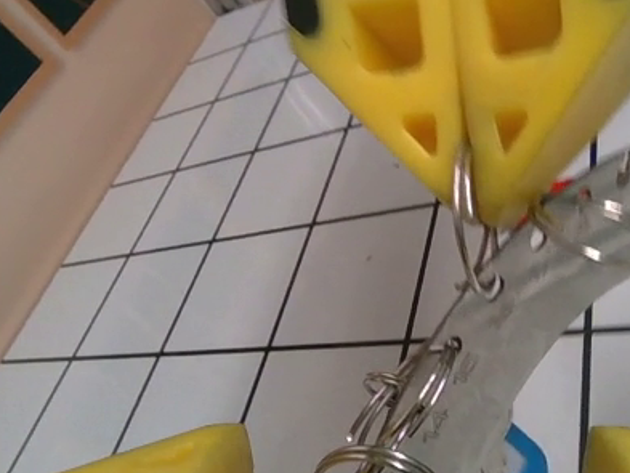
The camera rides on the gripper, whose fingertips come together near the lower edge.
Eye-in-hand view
Q1. Estimate the camera's range to the tile at x=236, y=300. Report lengths in metres. A rough figure will do. Answer in a sentence.
A1. From where the picture was taken, the tile at x=236, y=300 is about 0.44 m away.

Q2. How far laterally do the gripper fingers have to travel to be aligned with the tile at x=236, y=300, in metres? A rough figure will do. Answer in a sentence.
A2. For the fingers to line up with the tile at x=236, y=300, the hand should shift 0.12 m left.

